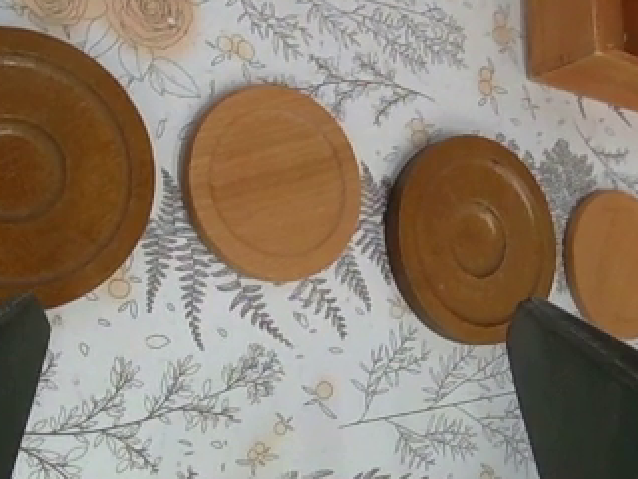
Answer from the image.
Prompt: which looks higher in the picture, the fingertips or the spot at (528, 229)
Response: The spot at (528, 229) is higher in the picture.

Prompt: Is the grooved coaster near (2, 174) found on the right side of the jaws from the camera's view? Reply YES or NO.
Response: NO

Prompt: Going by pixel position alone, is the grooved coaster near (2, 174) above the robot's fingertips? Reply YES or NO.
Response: YES.

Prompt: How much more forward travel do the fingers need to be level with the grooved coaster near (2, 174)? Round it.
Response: Along the gripper's pointing direction, the grooved coaster near (2, 174) lies ahead of the fingertips by 5in.

